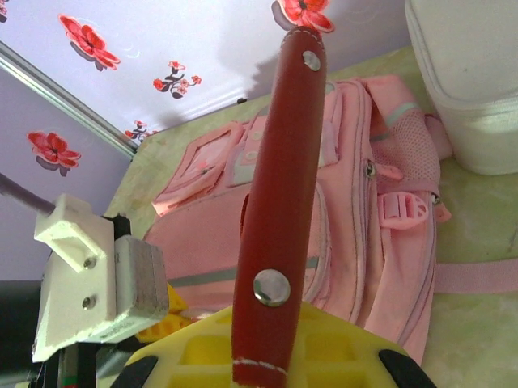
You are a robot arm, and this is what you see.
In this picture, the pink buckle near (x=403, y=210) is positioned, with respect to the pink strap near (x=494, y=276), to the left.
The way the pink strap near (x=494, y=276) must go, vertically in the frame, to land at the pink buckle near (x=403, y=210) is up.
